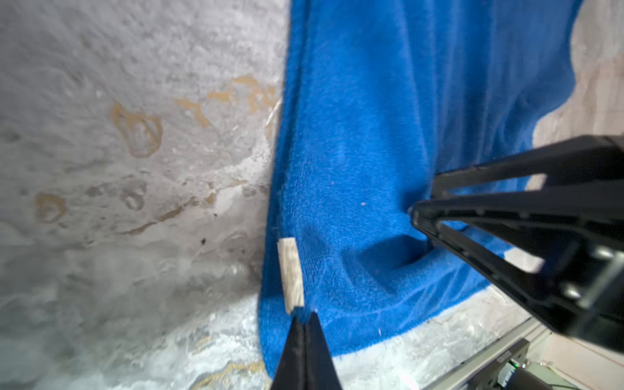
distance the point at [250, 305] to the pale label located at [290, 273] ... 3.8 cm
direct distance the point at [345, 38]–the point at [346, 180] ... 5.8 cm
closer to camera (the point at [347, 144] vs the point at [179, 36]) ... the point at [179, 36]
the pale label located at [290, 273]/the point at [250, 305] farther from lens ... the point at [250, 305]
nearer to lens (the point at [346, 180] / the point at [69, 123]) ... the point at [69, 123]
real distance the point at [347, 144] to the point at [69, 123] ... 9.9 cm
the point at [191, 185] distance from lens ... 8.4 cm
